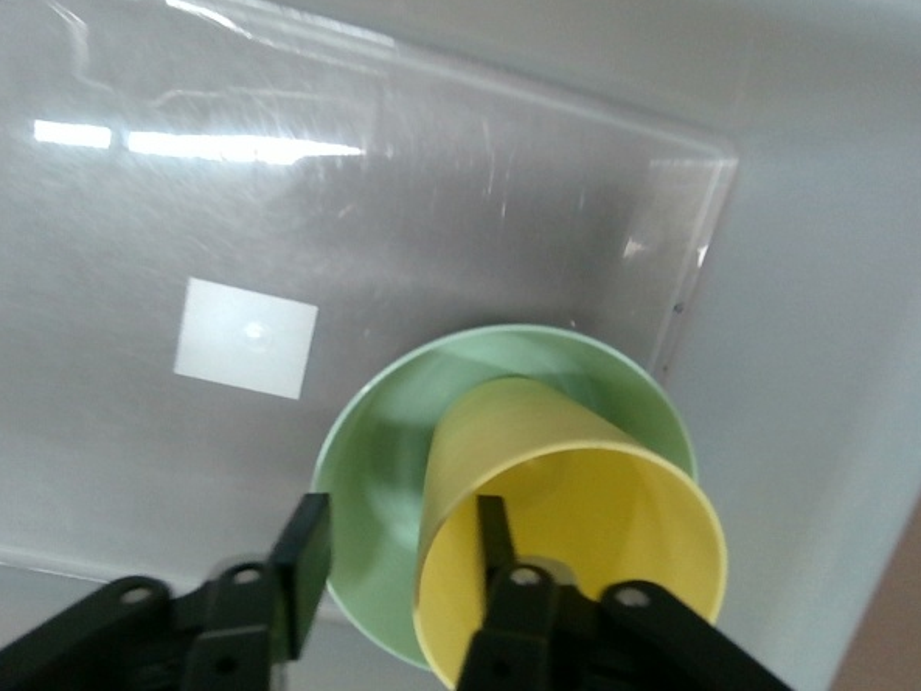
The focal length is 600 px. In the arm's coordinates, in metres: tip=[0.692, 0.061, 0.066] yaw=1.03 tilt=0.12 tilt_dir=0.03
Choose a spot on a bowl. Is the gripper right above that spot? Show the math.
Bowl: at (379, 451)
Where the gripper would land: (400, 552)
Offset right in the picture ≈ -0.006 m
Offset up in the picture ≈ 0.008 m
Picture right, in the arm's axes = (cos(yaw), sin(yaw)) = (cos(1.03), sin(1.03)) = (0.515, 0.857)
Picture up, in the arm's axes = (-sin(yaw), cos(yaw)) = (-0.857, 0.515)
Move = offset right · picture right + offset up · picture up = -0.006 · (0.515, 0.857) + 0.008 · (-0.857, 0.515) = (-0.010, -0.001) m
Goal = tip + move = (0.692, 0.061) + (-0.010, -0.001) = (0.682, 0.060) m
Length of the move = √((-0.010)² + (-0.001)²) = 0.010 m
Lined up (within 0.02 m)? 0.010 < 0.02, so yes
